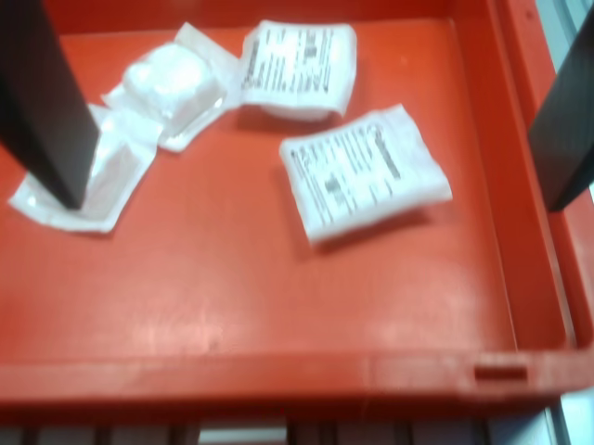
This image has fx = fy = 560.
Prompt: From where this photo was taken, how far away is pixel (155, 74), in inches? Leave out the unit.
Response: 14.7

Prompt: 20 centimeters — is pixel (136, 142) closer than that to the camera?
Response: no

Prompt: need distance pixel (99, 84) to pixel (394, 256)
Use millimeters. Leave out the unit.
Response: 241

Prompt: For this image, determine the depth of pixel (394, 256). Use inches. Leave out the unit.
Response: 13.4

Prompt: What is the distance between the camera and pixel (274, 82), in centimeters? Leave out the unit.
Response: 36.5

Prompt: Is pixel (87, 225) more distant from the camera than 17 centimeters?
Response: yes

